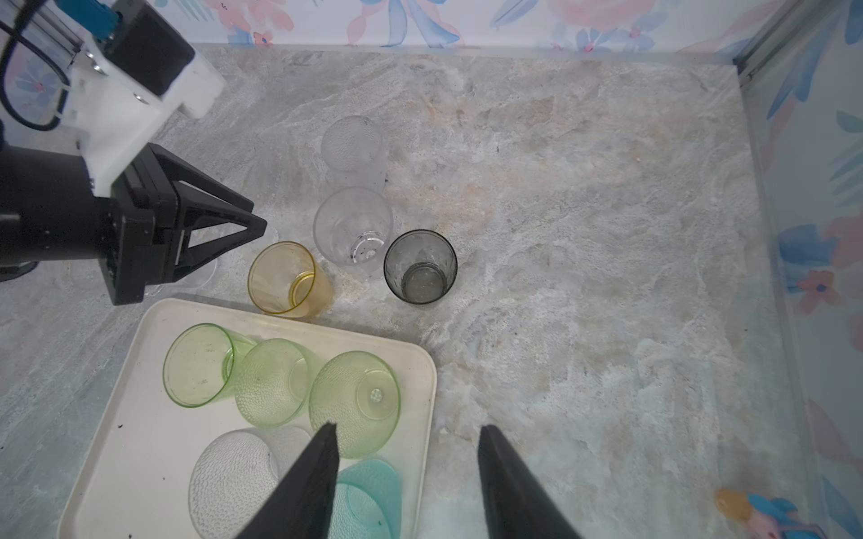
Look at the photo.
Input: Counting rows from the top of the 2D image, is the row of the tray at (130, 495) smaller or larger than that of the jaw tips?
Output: larger
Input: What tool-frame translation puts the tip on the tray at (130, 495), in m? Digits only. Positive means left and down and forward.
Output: (0.310, 0.280, 0.138)
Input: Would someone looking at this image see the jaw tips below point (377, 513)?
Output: no
